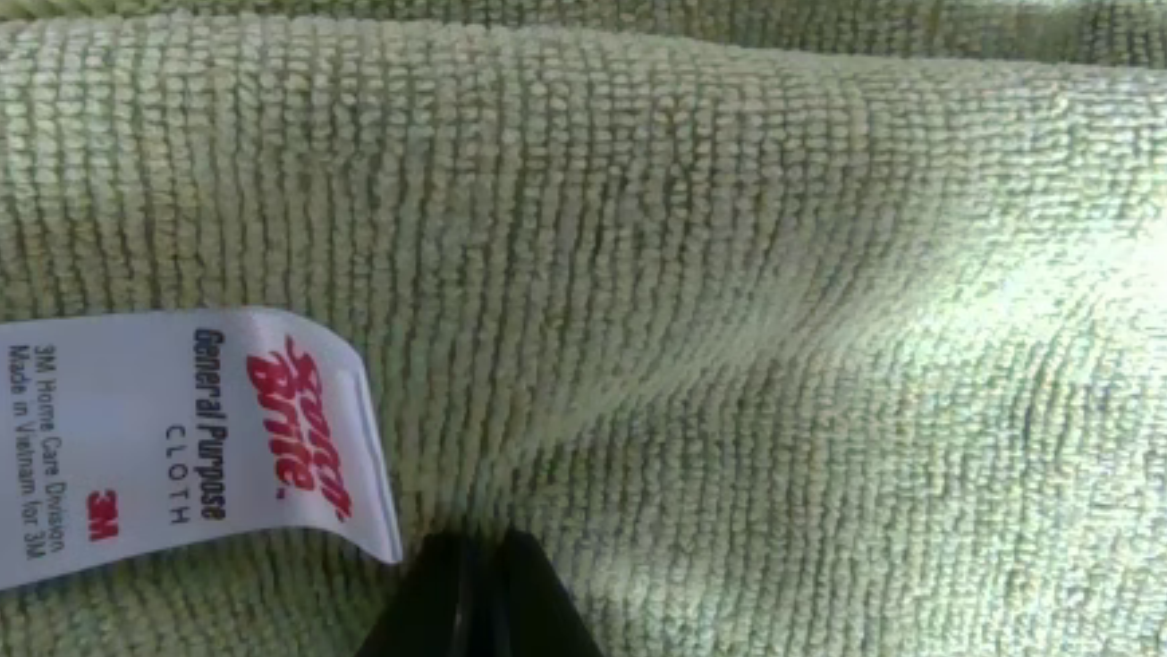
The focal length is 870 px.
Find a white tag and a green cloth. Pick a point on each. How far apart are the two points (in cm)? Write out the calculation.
White tag: at (130, 433), depth ~ 8.0 cm
Green cloth: at (792, 213), depth ~ 8.2 cm
Gap in the image plane ~ 6.5 cm
Depth gap = 8.2 - 8.0 = 0.2 cm
Straight-line distance = sqrt(gap in the image plane**2 + depth gap**2) = sqrt(6.5**2 + 0.2**2) = 6.5 cm
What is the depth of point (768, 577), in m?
0.095
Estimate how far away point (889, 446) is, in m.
0.095
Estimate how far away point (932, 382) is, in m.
0.095
